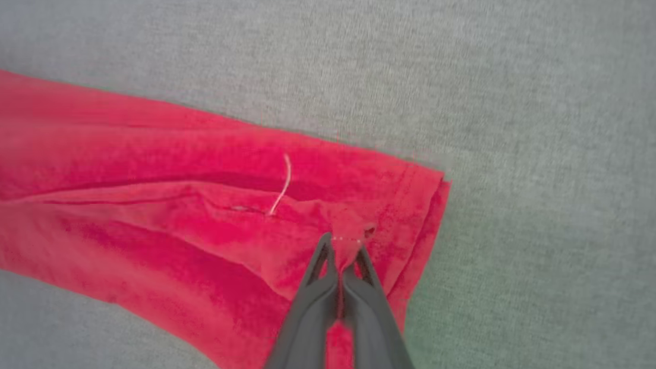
[request] Tell me how far it is between the surface at x=410, y=253 and the surface at x=144, y=135. Measure in millimetres. A rough figure will do.
[reply] The real-world distance between the surface at x=410, y=253 and the surface at x=144, y=135 is approximately 163 mm.
[request] does the surface at x=410, y=253 sit further than 80 mm away from the lens
[reply] Yes
[request] I need to know: is the surface at x=501, y=300 over 310 mm from the camera?
[reply] No
[request] Say how far the surface at x=517, y=271 is from the surface at x=501, y=300. Measure in millimetres. A rough figure will do.
[reply] Taking depth into account, the surface at x=517, y=271 and the surface at x=501, y=300 are 17 mm apart.
[request] Estimate the distance from the camera to the surface at x=253, y=164. Measure in millimetres. A rough figure will do.
[reply] The scene depth at the surface at x=253, y=164 is 159 mm.
